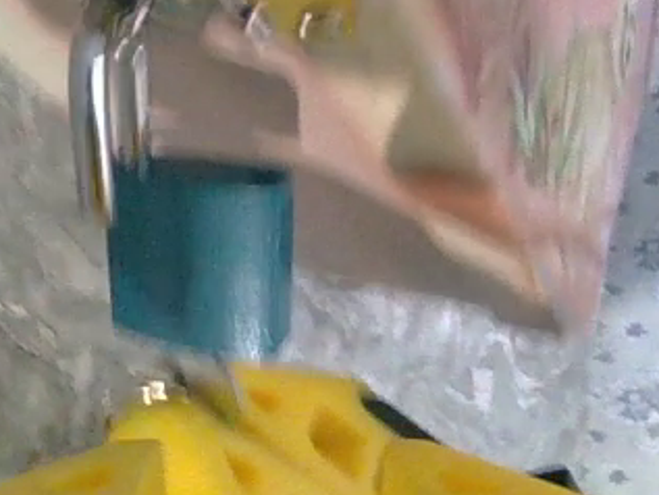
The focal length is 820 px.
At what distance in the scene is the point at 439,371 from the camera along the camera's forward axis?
0.340 metres

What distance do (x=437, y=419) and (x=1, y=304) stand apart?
23.2 centimetres

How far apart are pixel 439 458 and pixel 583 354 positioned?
0.509m

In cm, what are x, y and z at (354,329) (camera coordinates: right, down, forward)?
(0.7, 2.6, 26.7)

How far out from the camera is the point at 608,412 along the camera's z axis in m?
0.615

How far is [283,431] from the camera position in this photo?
0.100 metres

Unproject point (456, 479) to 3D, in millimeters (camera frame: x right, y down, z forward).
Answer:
(12, 22, 83)

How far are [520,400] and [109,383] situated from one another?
1.040 ft

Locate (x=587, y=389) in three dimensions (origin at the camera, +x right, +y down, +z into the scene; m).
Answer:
(0.178, 0.098, 0.598)

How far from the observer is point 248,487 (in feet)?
0.300

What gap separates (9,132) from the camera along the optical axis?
140mm

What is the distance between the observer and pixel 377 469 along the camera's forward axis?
0.342 ft

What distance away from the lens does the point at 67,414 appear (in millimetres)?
165

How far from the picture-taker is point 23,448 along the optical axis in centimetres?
15.6

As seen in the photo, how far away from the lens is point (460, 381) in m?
0.365
